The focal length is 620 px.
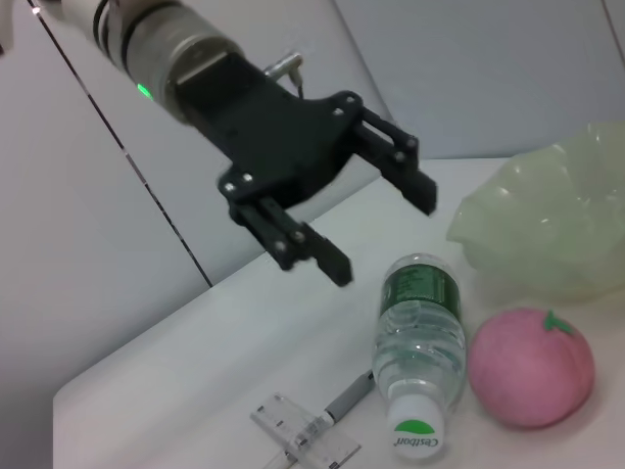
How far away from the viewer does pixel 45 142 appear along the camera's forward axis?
0.78 metres

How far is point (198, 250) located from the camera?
875mm

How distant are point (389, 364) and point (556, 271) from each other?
132 millimetres

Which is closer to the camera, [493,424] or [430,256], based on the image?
[493,424]

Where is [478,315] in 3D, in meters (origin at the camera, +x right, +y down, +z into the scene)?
(0.125, 0.061, 0.465)

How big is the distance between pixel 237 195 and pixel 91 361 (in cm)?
59.5

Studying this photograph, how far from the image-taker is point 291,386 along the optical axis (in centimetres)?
50.8

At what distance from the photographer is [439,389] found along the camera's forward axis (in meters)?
0.35

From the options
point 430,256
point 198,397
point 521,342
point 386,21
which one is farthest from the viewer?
point 386,21

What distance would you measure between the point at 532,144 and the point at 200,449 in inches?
19.07

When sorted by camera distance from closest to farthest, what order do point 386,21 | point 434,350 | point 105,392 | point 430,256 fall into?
point 434,350 < point 430,256 < point 105,392 < point 386,21

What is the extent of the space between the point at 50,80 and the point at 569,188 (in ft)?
2.01

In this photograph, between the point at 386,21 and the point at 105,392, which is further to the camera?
the point at 386,21

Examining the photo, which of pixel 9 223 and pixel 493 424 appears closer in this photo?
pixel 493 424

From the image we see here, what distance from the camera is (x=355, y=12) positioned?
0.84 m

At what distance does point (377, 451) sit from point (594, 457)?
0.13 meters

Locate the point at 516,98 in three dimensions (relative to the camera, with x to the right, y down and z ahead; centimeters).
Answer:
(22.6, -15.1, 68.7)

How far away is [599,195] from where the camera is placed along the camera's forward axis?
51.7 cm

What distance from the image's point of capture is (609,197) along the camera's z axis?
0.51 meters

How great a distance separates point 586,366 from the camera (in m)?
0.33

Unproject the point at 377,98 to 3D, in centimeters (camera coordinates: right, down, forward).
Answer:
(9.6, -20.1, 91.4)

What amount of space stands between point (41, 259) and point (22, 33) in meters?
0.27

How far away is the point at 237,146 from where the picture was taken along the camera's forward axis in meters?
0.33
